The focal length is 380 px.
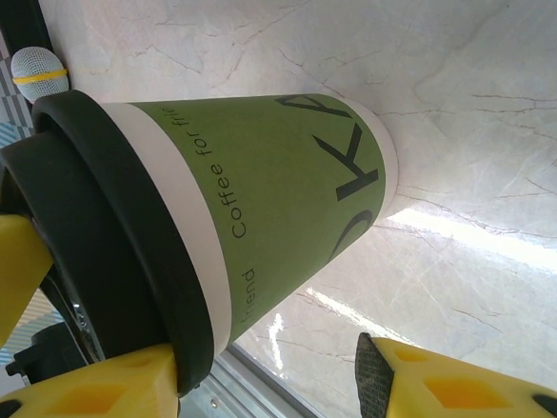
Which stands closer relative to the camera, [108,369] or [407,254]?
[108,369]

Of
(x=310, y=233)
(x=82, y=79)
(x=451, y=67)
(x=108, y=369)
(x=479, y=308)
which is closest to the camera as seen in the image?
(x=108, y=369)

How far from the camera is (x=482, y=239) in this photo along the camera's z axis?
13.8 centimetres

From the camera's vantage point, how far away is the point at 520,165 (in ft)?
0.398

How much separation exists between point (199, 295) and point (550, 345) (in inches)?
5.02

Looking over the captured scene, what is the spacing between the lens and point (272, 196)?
0.312 ft

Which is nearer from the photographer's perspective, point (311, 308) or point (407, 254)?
point (407, 254)

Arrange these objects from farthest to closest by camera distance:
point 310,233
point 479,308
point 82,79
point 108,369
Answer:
point 82,79, point 479,308, point 310,233, point 108,369

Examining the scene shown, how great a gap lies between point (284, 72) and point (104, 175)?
4.98 inches

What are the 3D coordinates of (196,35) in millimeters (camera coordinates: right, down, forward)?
(-48, -102, 220)

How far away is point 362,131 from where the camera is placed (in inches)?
5.31

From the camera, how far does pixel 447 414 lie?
58mm

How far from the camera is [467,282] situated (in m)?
0.147

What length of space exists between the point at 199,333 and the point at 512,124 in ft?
0.368

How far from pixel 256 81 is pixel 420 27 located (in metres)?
0.090

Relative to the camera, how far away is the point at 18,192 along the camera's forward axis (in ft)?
0.342

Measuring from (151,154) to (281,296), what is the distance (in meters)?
0.054

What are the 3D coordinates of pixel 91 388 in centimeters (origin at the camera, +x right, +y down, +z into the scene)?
(-3.5, 3.4, 6.8)

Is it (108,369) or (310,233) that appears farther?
(310,233)

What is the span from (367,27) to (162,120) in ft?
0.312

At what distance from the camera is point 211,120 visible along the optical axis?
9.6cm

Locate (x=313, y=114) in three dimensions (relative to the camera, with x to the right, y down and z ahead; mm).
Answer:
(11, -31, 123)

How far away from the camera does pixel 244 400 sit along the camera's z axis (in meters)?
0.346
